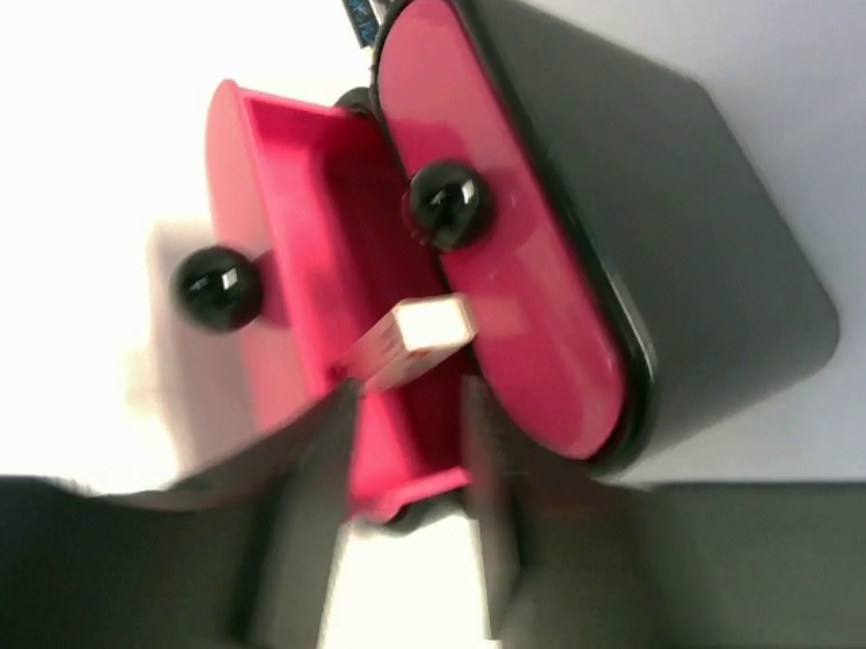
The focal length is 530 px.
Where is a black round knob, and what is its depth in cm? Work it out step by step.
Pixel: (218, 283)
Edges: (209, 247), (228, 330)
Apparent size = sqrt((228 - 209)**2 + (330 - 247)**2) = 85 px
Physical size ~ 2.8 cm
Distance = focal length * physical size / apparent size = 530 * 2.8 / 85 = 17.5 cm
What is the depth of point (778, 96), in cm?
28.7
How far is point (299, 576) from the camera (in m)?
0.086
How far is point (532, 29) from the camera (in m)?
0.197
